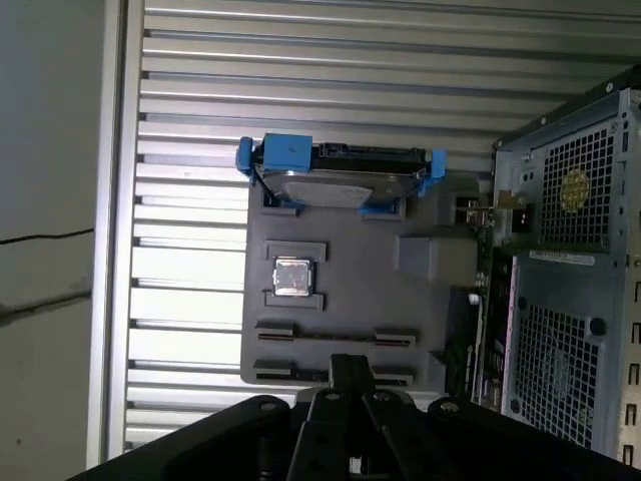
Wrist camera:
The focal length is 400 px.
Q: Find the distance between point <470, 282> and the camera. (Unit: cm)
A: 23.5 cm.
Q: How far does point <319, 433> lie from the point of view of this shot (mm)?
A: 88 mm.
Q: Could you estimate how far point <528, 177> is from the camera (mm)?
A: 337 mm.
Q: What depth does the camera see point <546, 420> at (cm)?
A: 27.0 cm.
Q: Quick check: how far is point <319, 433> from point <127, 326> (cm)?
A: 34.4 cm.
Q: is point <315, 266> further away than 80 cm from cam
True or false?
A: False.
